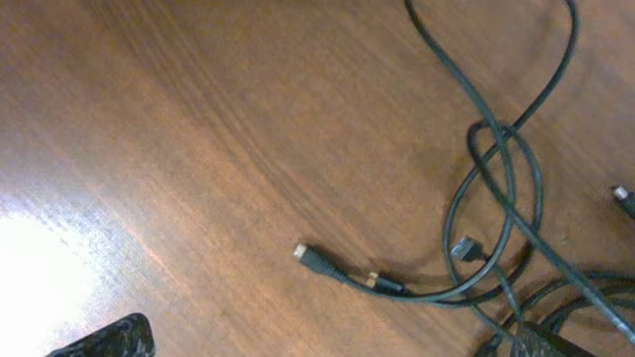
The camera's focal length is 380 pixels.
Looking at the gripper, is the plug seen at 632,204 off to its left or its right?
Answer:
right
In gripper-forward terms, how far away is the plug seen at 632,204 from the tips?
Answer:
about 19.3 cm
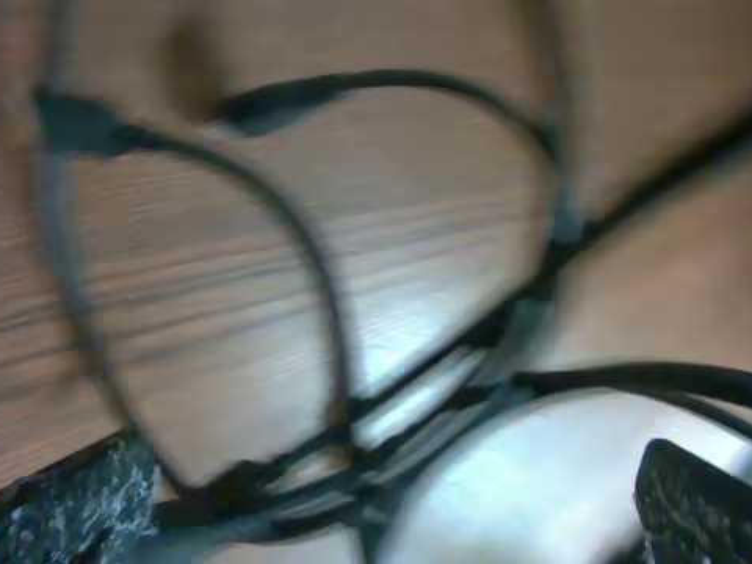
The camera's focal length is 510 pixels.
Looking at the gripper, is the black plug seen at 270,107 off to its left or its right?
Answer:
left
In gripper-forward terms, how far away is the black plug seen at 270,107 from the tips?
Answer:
about 14.1 cm
